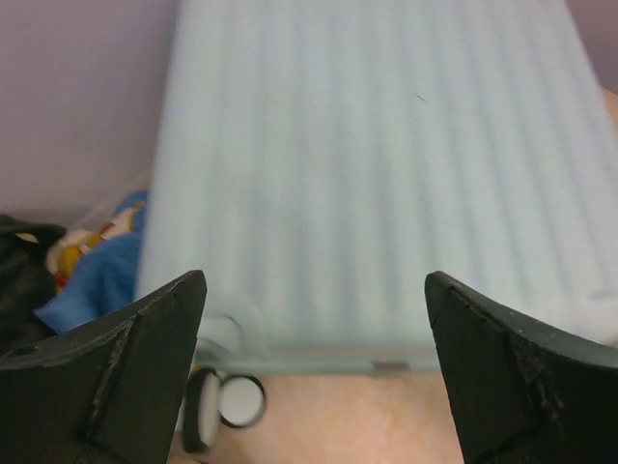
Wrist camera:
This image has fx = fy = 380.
How far is the spot at (359, 280) from where the picture was taken in inches? Number only.
10.3
How far is the spot at (38, 254) from where the picture was taken in inches? Number only.
16.9
How far is the spot at (86, 123) from where the picture was taken in inches? Number only.
16.5
How far is the spot at (61, 317) from where the picture was taken in inches? Number only.
13.9
How far is the spot at (48, 402) from where the picture was taken in inches? Number only.
2.5
How far is the spot at (557, 233) from where the picture was taken in inches? Number only.
11.0
Is the spot at (348, 200) in excess of 7 in from the lens? Reply YES or NO.
YES
